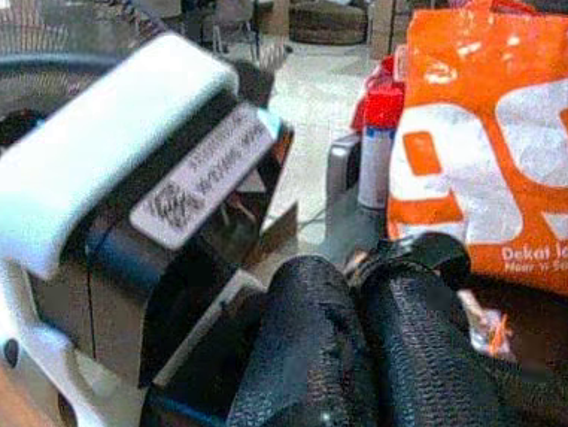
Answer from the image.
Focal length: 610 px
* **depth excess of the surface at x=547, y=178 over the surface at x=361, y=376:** 599 mm
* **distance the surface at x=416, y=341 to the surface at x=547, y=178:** 660 mm
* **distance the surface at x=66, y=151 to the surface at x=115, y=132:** 7 mm
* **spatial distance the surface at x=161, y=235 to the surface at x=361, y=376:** 32 mm
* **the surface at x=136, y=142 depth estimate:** 85 mm
